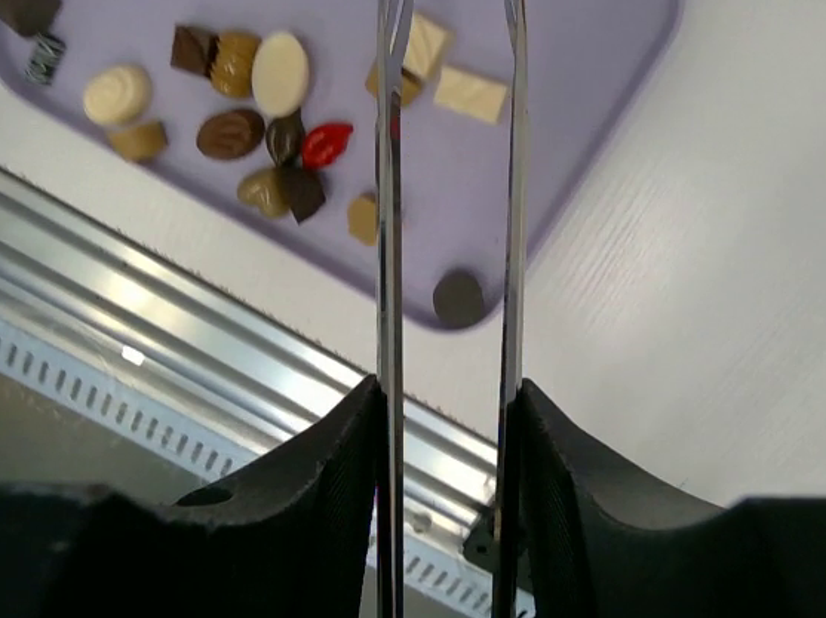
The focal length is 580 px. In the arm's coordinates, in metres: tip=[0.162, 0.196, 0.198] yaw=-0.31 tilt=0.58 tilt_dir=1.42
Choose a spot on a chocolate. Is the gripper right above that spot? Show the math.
Chocolate: at (195, 43)
Going straight down, the gripper lands at: (488, 254)
Gap right in the picture ≈ -0.145 m
Gap up in the picture ≈ 0.106 m
Picture right, in the arm's axes = (cos(yaw), sin(yaw)) = (cos(-0.31), sin(-0.31)) = (0.952, -0.305)
Picture up, in the arm's axes = (-sin(yaw), cos(yaw)) = (0.305, 0.952)
Move = gap right × picture right + gap up × picture up = -0.145 × (0.952, -0.305) + 0.106 × (0.305, 0.952) = (-0.106, 0.145) m
Target = tip + move = (0.162, 0.196) + (-0.106, 0.145) = (0.056, 0.341) m
Distance to move = √((-0.106)² + 0.145²) = 0.180 m
Lined up (within 0.02 m)? 0.180 ≥ 0.02, so no
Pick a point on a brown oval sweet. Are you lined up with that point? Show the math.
Brown oval sweet: at (227, 135)
Going straight down, the gripper lands at: (488, 254)
Gap right in the picture ≈ -0.134 m
Gap up in the picture ≈ 0.062 m
Picture right, in the arm's axes = (cos(yaw), sin(yaw)) = (cos(-0.31), sin(-0.31)) = (0.952, -0.305)
Picture up, in the arm's axes = (-sin(yaw), cos(yaw)) = (0.305, 0.952)
Move = gap right × picture right + gap up × picture up = -0.134 × (0.952, -0.305) + 0.062 × (0.305, 0.952) = (-0.109, 0.100) m
Target = tip + move = (0.162, 0.196) + (-0.109, 0.100) = (0.053, 0.296) m
Distance to move = √((-0.109)² + 0.100²) = 0.148 m
Lined up (within 0.02 m)? 0.148 ≥ 0.02, so no
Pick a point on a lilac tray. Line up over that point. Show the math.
Lilac tray: at (599, 14)
Going straight down, the gripper lands at: (488, 254)
Gap right in the picture ≈ 0.051 m
Gap up in the picture ≈ 0.118 m
Picture right, in the arm's axes = (cos(yaw), sin(yaw)) = (cos(-0.31), sin(-0.31)) = (0.952, -0.305)
Picture up, in the arm's axes = (-sin(yaw), cos(yaw)) = (0.305, 0.952)
Move = gap right × picture right + gap up × picture up = 0.051 × (0.952, -0.305) + 0.118 × (0.305, 0.952) = (0.085, 0.097) m
Target = tip + move = (0.162, 0.196) + (0.085, 0.097) = (0.247, 0.293) m
Distance to move = √(0.085² + 0.097²) = 0.129 m
Lined up already (within 0.02 m)? 0.129 ≥ 0.02, so no
